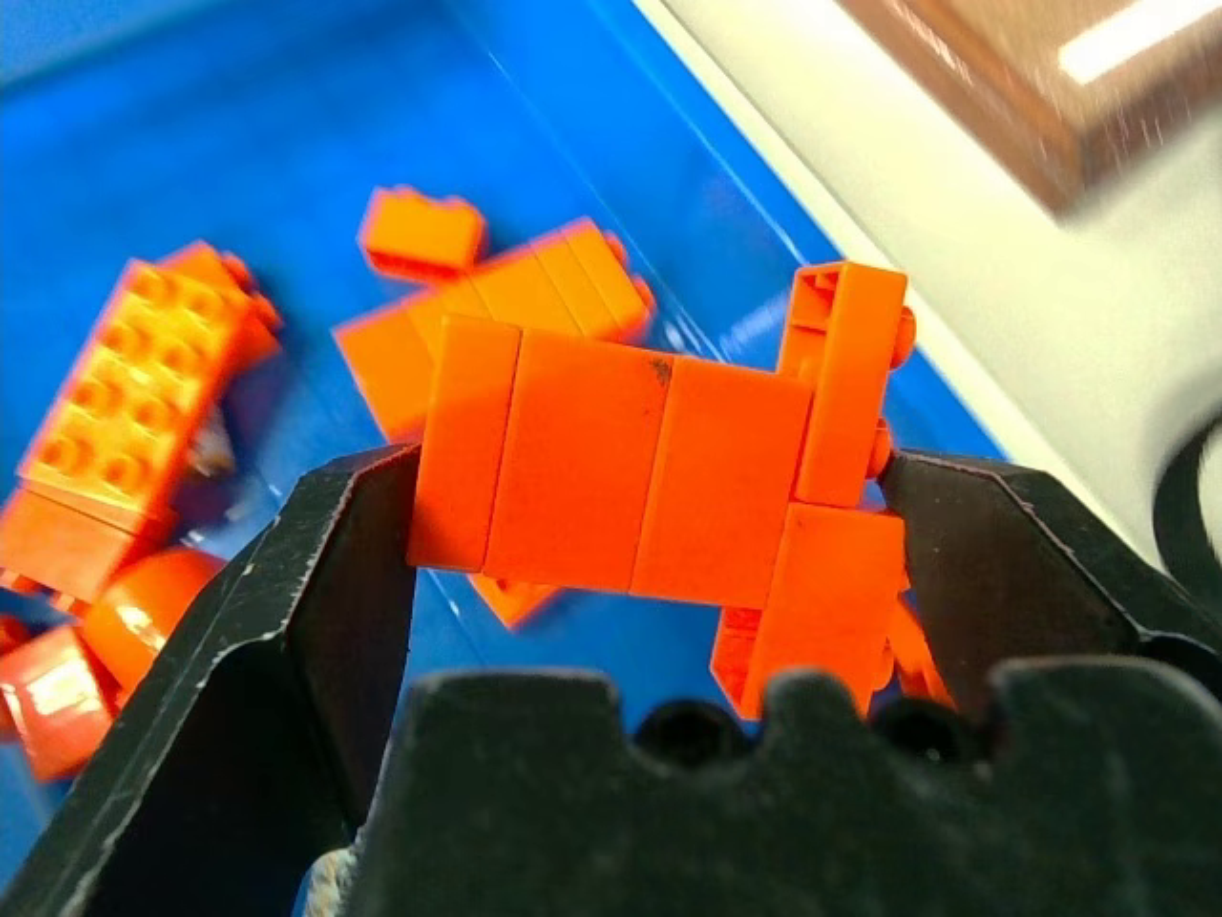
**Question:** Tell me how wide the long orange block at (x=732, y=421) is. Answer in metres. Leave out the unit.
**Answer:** 0.018

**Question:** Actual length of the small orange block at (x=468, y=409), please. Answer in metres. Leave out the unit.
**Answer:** 0.030

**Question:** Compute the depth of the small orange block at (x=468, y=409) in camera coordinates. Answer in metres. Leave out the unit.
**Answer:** 0.093

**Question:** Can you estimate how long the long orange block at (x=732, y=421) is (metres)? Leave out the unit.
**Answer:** 0.030

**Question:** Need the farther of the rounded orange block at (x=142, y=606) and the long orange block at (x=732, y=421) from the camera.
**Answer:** rounded orange block

